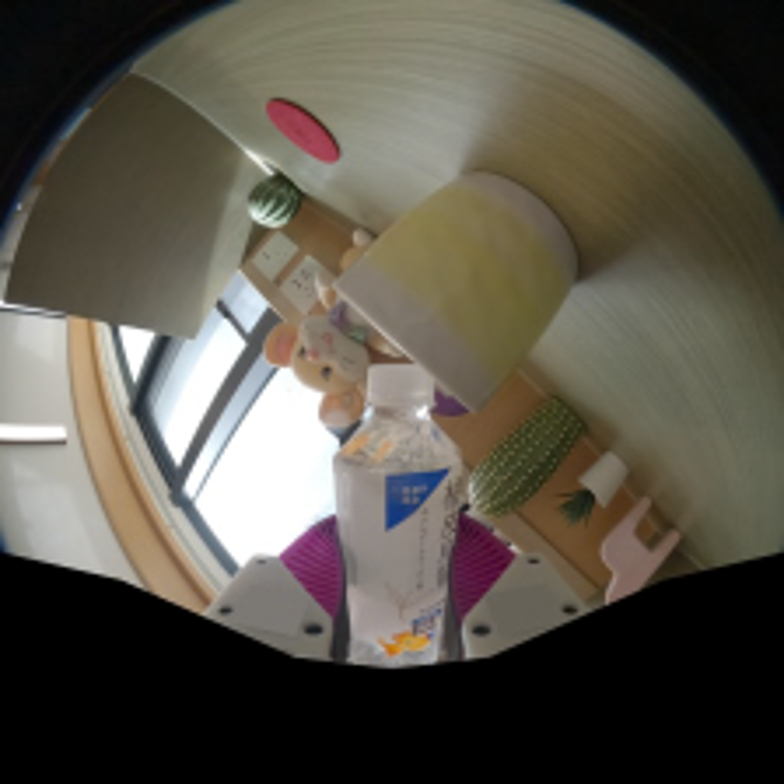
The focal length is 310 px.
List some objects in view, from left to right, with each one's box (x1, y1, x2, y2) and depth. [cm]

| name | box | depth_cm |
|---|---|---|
| green cactus plush | [248, 172, 301, 228] | 41.0 |
| white calendar block | [252, 231, 298, 280] | 54.8 |
| plush mouse toy | [262, 231, 466, 430] | 40.7 |
| white calendar block | [280, 256, 326, 315] | 52.7 |
| yellow white lampshade | [336, 172, 578, 410] | 10.8 |
| green cactus plush | [469, 399, 584, 518] | 35.5 |
| small potted plant | [560, 452, 630, 525] | 31.1 |

